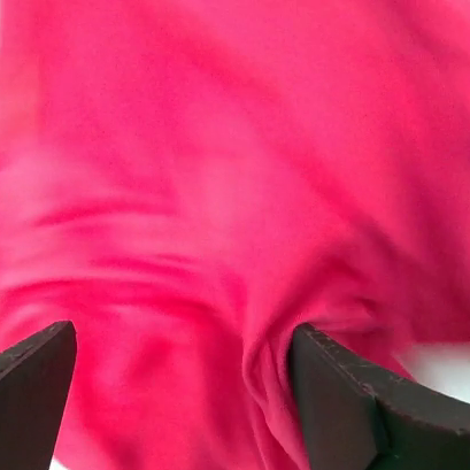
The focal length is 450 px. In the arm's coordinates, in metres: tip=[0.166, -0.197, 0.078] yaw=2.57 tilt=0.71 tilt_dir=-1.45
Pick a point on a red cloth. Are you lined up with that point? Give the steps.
Red cloth: pixel (190, 178)
Spot straight below the gripper: (227, 292)
Offset right in the image ≈ -0.023 m
Offset up in the image ≈ 0.042 m
Image right, in the arm's axes = (cos(yaw), sin(yaw)) = (cos(2.57), sin(2.57)) = (-0.841, 0.541)
Image up, in the arm's axes = (-sin(yaw), cos(yaw)) = (-0.541, -0.841)
Move = offset right × image right + offset up × image up = -0.023 × (-0.841, 0.541) + 0.042 × (-0.541, -0.841) = (-0.003, -0.048) m
Target = tip + move = (0.166, -0.197) + (-0.003, -0.048) = (0.163, -0.245) m
Distance to move = √((-0.003)² + (-0.048)²) = 0.048 m
Lined up (within 0.02 m)? 0.048 ≥ 0.02, so no
